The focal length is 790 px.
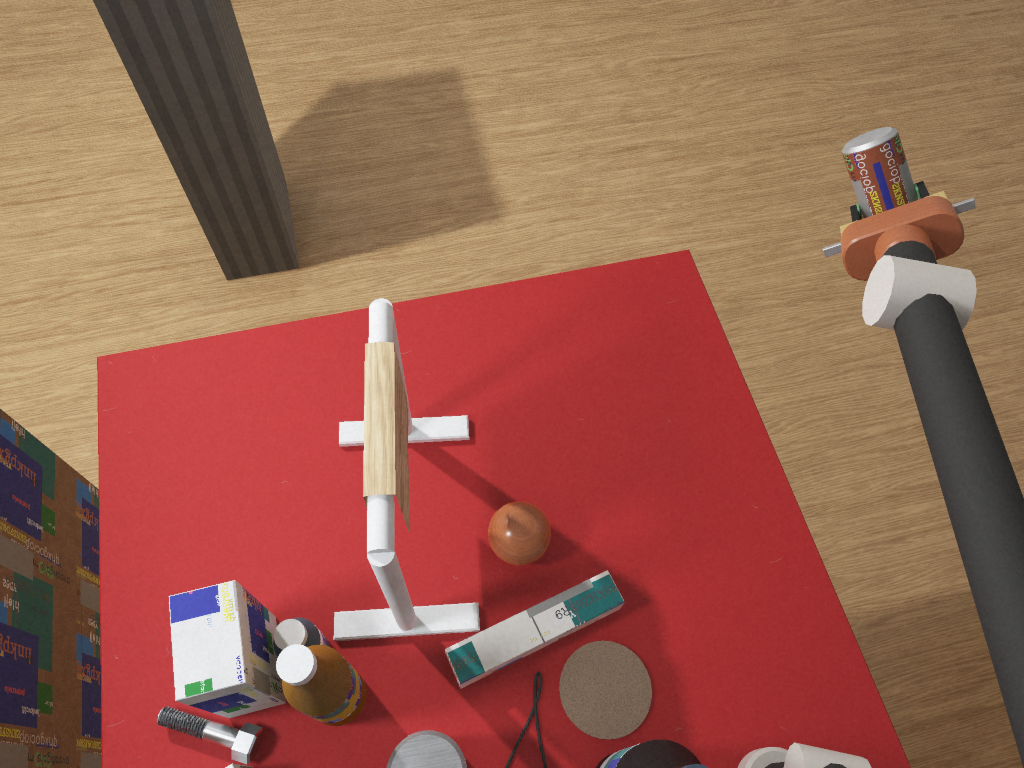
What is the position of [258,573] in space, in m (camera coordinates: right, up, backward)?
(-0.290, -0.217, -0.907)

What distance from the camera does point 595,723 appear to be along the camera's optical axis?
84.4 cm

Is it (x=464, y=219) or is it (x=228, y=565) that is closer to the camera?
(x=228, y=565)

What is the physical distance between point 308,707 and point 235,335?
0.53m

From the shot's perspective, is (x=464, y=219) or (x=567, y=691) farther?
(x=464, y=219)

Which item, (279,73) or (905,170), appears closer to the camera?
(905,170)

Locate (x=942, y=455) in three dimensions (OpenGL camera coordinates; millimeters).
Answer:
(273, -45, -504)

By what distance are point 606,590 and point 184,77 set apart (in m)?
1.30

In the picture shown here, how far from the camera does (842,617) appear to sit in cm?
91.1

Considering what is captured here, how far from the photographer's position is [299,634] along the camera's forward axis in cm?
77.7

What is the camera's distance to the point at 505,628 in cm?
85.3

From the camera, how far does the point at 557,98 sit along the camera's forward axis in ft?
8.18

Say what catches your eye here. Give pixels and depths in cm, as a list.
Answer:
- coaster (605, 690): 86.0 cm
- ball (519, 533): 86.9 cm

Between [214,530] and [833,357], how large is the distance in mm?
1687

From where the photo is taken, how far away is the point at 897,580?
1.82 meters

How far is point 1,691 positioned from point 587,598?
72.0 centimetres

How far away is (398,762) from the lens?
2.376 feet

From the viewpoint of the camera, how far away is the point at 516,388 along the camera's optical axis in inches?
40.58
